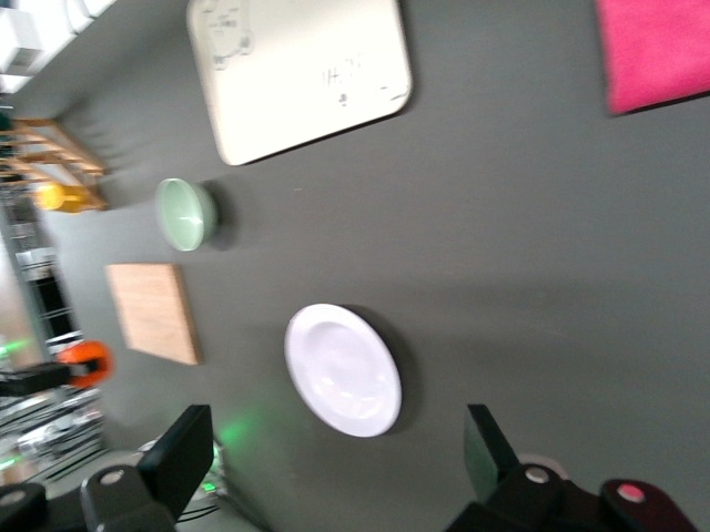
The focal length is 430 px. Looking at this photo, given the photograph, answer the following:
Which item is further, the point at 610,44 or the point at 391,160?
the point at 391,160

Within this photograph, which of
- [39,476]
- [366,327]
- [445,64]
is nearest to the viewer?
[445,64]

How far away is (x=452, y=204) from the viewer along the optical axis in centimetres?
51.2

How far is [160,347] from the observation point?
3.571ft

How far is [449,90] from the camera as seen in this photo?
1.564ft

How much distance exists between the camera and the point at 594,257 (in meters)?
0.43

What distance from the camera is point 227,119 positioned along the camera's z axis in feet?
2.33

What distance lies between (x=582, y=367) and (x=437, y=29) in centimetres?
40.4

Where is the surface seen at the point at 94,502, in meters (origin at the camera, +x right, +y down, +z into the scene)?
(-0.061, 0.055, 0.099)

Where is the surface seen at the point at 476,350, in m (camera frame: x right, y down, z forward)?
(0.149, 0.106, 0.544)

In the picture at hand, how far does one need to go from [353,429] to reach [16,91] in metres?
1.39

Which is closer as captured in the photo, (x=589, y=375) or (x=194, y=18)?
(x=589, y=375)

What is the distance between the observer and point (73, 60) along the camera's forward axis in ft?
3.25

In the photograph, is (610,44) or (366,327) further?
(366,327)

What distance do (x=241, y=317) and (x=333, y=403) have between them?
10.56 inches

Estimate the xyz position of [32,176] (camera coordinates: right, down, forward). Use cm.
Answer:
(-92.0, -25.7, 120.0)

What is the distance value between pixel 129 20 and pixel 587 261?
905mm

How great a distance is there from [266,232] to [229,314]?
23.4cm

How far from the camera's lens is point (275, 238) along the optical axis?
2.370 ft

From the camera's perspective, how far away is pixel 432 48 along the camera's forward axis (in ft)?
1.56

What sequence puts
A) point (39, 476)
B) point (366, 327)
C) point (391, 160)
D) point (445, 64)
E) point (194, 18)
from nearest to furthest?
point (445, 64), point (391, 160), point (366, 327), point (194, 18), point (39, 476)

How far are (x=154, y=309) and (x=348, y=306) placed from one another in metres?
0.63

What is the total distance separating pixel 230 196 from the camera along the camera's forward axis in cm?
76.6
